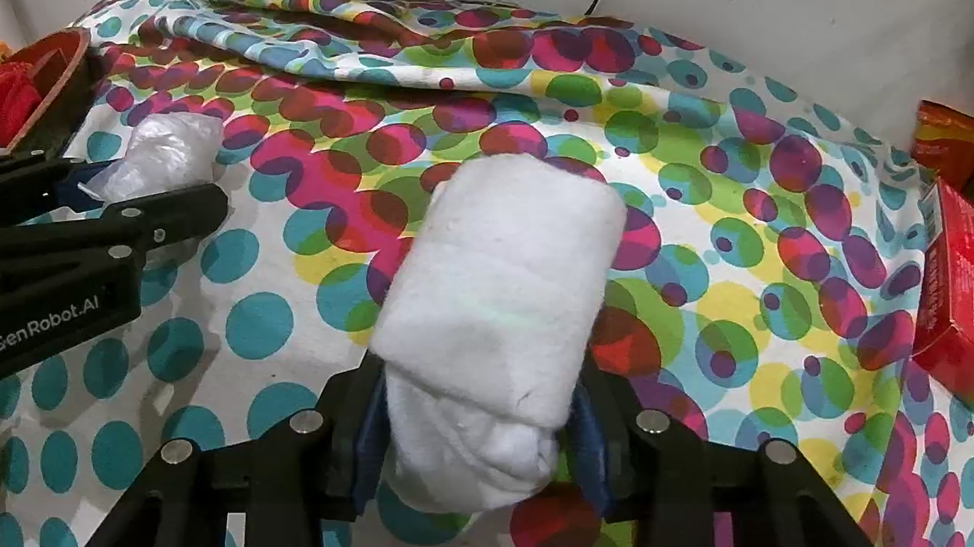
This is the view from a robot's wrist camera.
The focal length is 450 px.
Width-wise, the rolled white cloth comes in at 1.6 inches.
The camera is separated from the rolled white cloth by 3.3 inches.
